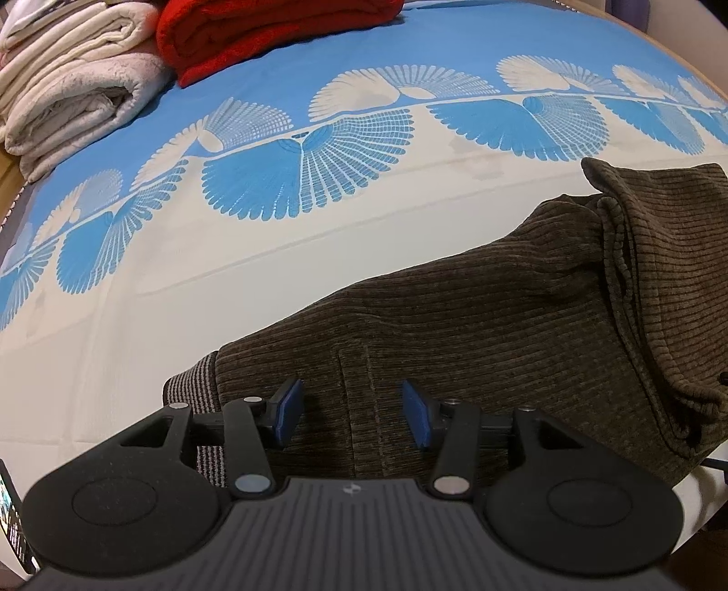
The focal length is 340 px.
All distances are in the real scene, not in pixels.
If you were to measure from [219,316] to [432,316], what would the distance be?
17.2 cm

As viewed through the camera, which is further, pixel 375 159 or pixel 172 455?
pixel 375 159

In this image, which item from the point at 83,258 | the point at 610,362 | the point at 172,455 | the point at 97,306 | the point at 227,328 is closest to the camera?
the point at 172,455

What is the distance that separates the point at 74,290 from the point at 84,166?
0.43 metres

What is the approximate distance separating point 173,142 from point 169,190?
15.0 centimetres

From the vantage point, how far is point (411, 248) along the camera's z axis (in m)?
0.27

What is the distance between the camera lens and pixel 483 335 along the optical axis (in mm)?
205

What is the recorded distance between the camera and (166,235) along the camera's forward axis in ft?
1.09

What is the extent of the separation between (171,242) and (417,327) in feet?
0.91

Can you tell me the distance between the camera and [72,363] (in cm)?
27.0

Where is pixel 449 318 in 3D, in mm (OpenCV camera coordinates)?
(59, 9, 206)

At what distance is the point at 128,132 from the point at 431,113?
632 mm

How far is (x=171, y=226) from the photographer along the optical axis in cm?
33.8

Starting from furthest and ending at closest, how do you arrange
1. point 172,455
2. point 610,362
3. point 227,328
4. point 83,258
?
point 83,258, point 227,328, point 610,362, point 172,455

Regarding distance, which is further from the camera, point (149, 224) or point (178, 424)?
point (149, 224)

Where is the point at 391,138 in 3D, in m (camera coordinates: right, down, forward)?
(0.040, -0.186, 0.350)

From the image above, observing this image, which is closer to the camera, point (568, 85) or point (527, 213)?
point (527, 213)

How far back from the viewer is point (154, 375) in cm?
24.8

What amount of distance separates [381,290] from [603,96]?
540 mm

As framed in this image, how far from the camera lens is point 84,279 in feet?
1.08

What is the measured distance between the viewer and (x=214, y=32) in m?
0.51

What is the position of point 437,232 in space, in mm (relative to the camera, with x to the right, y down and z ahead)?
(69, -60, 275)

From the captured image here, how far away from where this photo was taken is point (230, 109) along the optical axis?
46.1 cm
